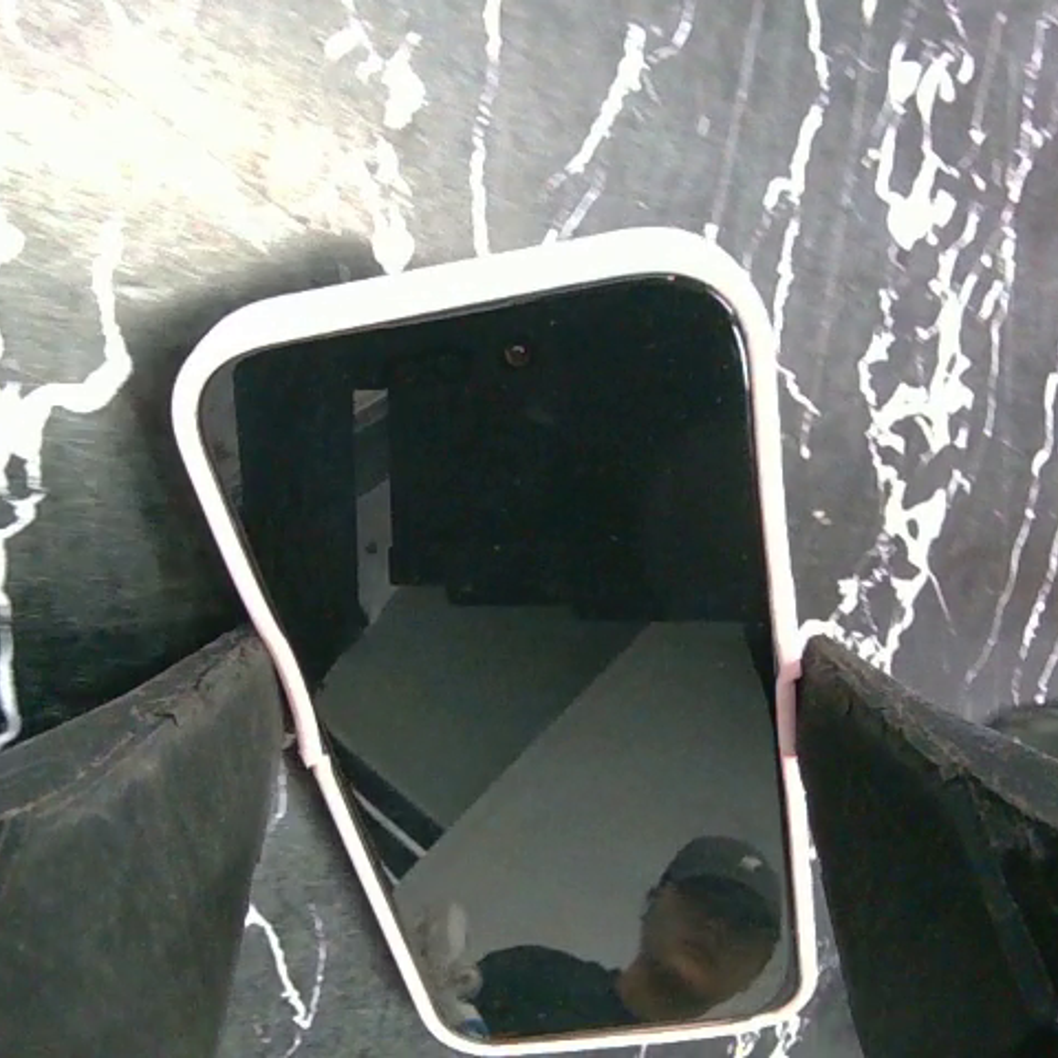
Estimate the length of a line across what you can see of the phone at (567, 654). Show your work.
True size ~ 7.8 cm
Edge pixels: (289, 707), (793, 611)
Apparent size = sqrt((793 - 289)**2 + (707 - 611)**2) = 513 px
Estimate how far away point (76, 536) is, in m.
0.129
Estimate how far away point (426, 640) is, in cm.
14.4
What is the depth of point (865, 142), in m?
0.205
